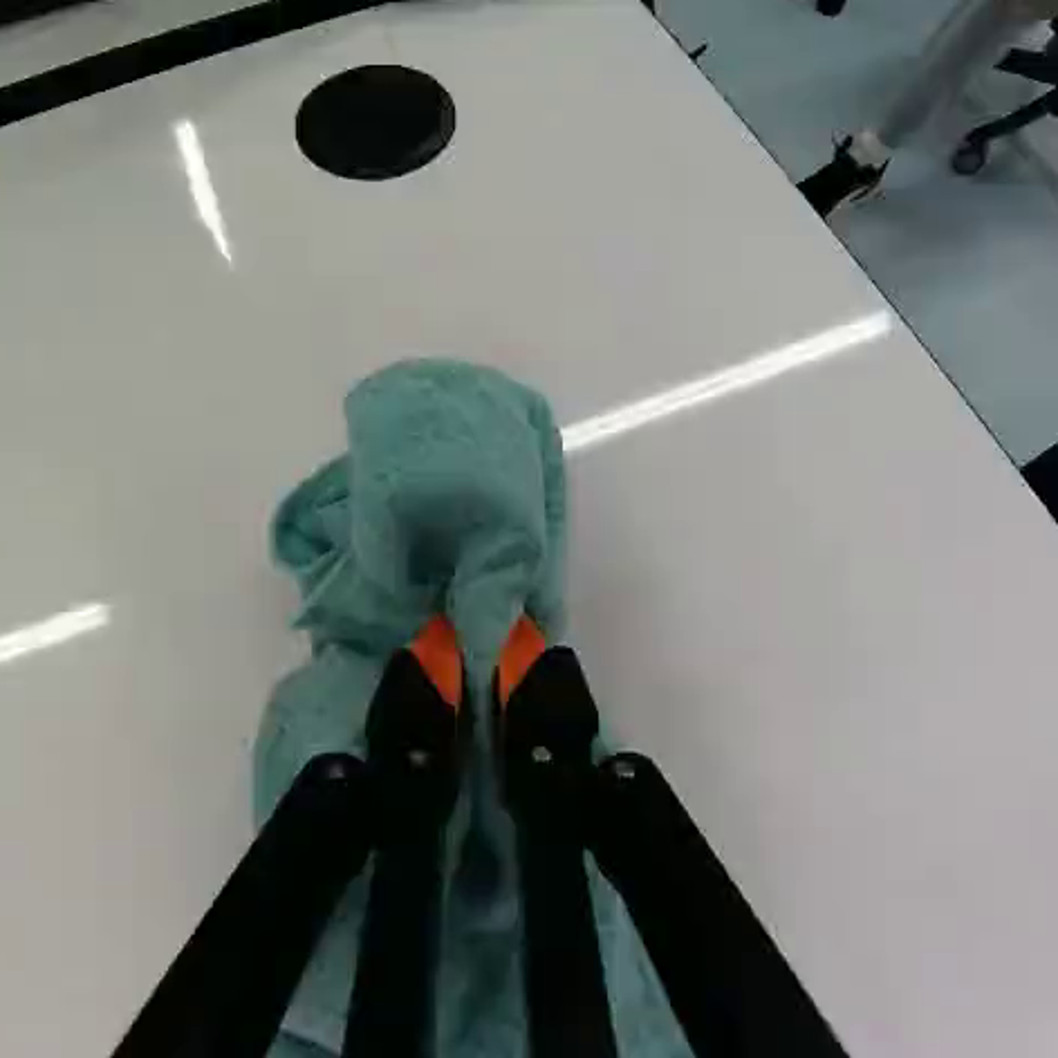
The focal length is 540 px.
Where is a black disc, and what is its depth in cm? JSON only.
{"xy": [373, 124], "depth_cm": 29.6}
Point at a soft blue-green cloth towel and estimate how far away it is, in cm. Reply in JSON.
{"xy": [438, 516], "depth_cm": 14.5}
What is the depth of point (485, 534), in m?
0.146
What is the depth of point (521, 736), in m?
0.114
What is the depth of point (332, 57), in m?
0.316
